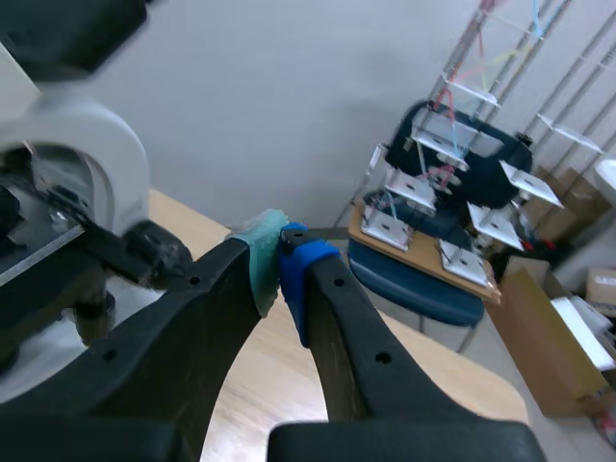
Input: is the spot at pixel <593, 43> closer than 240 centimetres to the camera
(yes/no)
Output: yes
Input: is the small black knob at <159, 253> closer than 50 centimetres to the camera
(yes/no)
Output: yes
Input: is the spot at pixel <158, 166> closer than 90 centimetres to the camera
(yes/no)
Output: no
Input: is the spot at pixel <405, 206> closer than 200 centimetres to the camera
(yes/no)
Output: yes
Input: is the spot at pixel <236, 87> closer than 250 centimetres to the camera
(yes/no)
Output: yes
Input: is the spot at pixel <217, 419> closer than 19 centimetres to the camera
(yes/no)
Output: no
